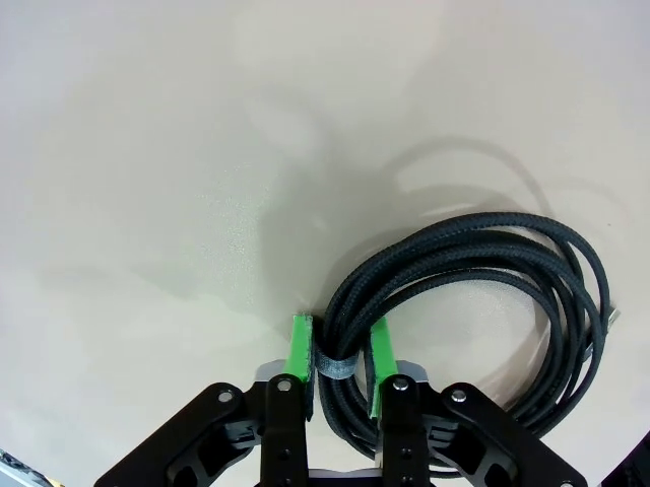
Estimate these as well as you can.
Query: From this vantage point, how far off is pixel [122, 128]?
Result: 12.2 centimeters
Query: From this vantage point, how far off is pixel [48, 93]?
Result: 11.4 centimeters
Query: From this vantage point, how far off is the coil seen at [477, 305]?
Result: 14.7 centimeters
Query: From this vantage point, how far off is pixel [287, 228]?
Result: 13.6 centimeters
